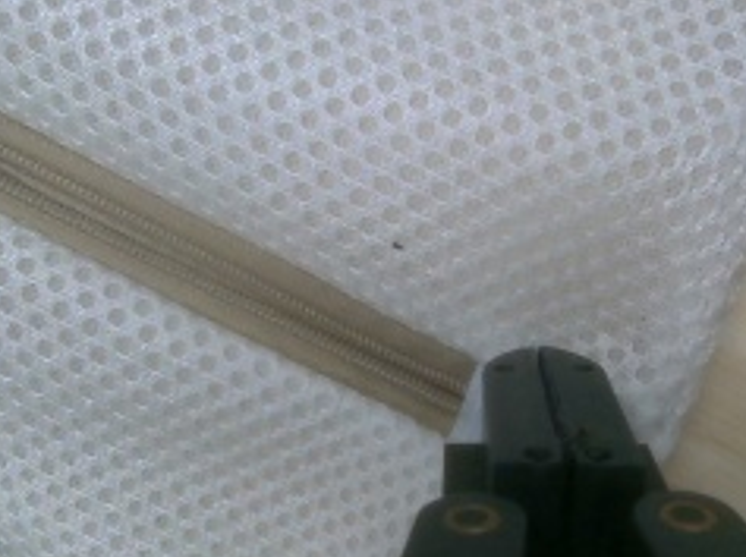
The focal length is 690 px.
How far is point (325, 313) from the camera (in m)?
0.129
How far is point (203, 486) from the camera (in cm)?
13.8
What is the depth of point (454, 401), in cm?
11.0
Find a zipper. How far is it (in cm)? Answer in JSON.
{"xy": [121, 247], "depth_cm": 13.5}
